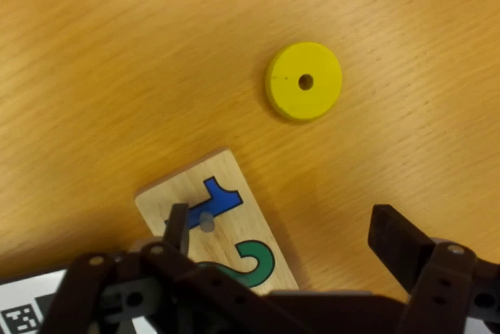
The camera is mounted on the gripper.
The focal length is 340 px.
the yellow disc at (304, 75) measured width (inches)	1.5
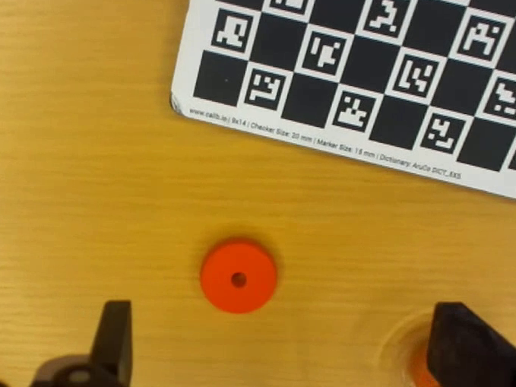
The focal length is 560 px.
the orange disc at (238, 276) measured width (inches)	1.4
